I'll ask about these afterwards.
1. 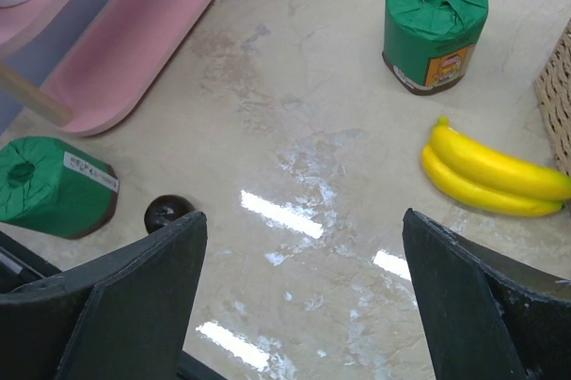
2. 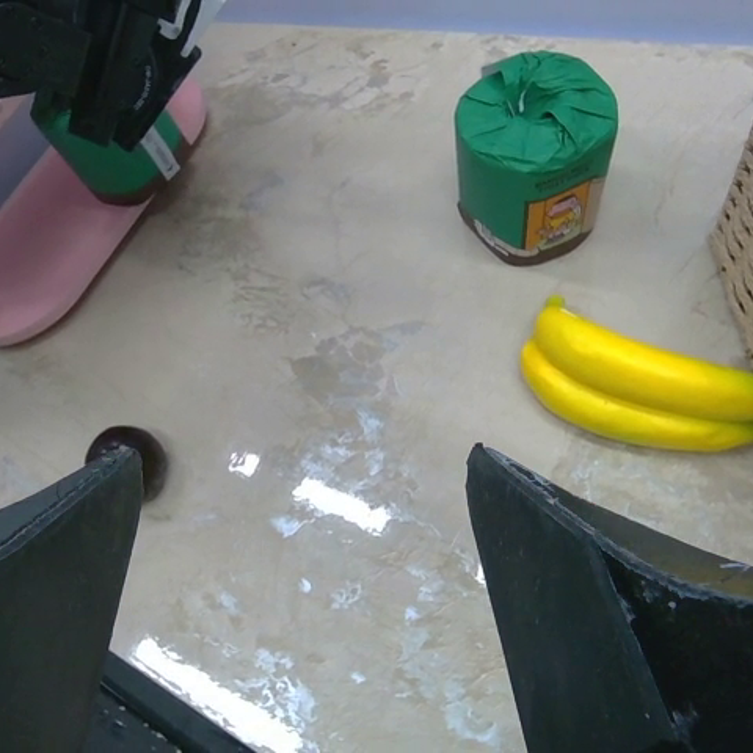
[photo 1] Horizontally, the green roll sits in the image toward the left.
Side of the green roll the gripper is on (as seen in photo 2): left
